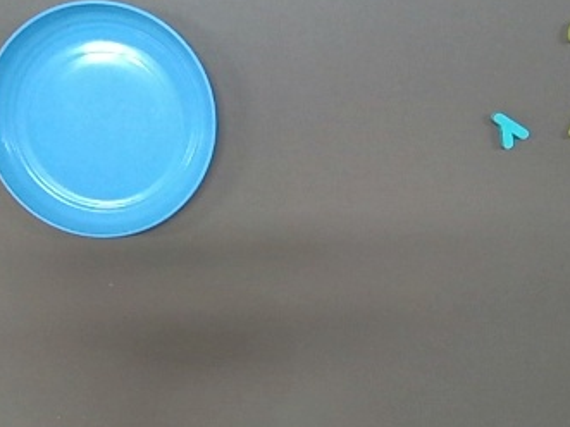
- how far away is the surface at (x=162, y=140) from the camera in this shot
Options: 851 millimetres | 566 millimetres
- 566 millimetres
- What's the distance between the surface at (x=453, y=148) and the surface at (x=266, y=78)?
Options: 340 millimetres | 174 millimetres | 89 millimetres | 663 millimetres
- 174 millimetres
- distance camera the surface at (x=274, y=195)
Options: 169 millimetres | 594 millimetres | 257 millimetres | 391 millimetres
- 594 millimetres
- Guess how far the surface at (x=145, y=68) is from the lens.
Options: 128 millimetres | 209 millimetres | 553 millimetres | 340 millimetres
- 553 millimetres
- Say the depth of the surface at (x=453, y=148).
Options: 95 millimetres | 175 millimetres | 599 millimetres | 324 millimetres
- 599 millimetres
